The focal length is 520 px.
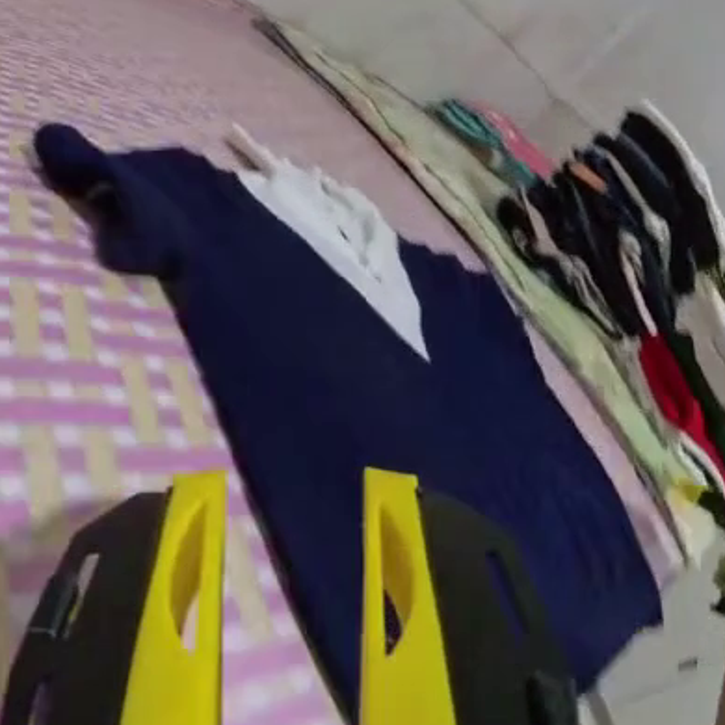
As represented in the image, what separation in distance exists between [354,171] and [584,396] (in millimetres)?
624

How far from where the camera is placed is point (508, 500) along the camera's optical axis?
467mm

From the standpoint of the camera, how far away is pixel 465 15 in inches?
79.94

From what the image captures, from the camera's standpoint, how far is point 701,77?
6.870 ft

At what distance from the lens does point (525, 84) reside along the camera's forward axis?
2437 millimetres

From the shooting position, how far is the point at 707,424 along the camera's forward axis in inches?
36.39

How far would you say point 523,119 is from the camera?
2629 millimetres

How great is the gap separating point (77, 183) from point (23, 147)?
79 mm

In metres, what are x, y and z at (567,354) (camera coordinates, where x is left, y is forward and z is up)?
(-0.418, 1.038, 0.028)

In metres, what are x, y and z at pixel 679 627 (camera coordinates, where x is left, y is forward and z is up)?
(-1.214, 1.585, -0.911)

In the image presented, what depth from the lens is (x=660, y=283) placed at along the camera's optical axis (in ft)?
4.135

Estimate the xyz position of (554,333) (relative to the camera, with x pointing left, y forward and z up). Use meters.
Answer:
(-0.399, 1.066, 0.070)

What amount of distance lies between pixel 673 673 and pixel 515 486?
176.9 cm

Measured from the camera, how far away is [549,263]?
1.205 meters

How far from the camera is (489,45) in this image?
2.193m
